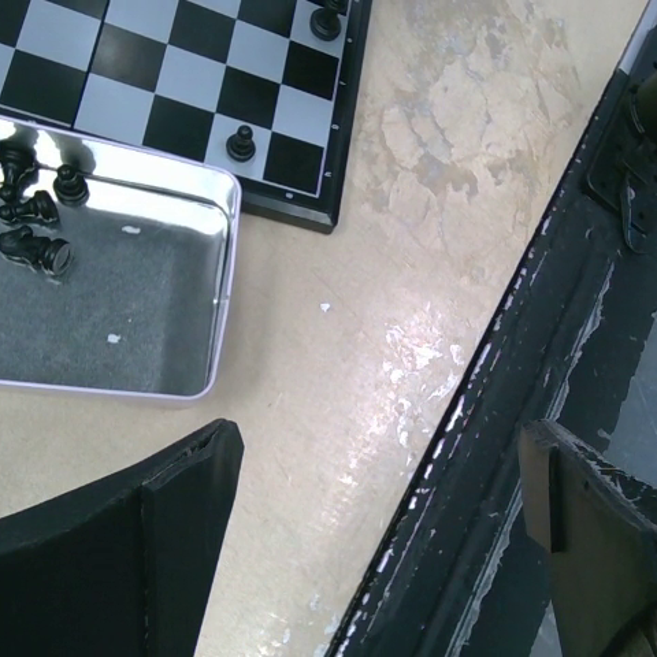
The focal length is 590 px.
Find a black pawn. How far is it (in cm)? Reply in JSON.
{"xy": [36, 211], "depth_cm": 28.2}
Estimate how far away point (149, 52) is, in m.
0.32
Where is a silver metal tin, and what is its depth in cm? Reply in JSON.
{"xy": [108, 329], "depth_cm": 29.4}
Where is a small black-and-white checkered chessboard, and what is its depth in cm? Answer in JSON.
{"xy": [149, 74], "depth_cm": 31.3}
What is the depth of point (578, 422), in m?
0.40
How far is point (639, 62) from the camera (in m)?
0.49
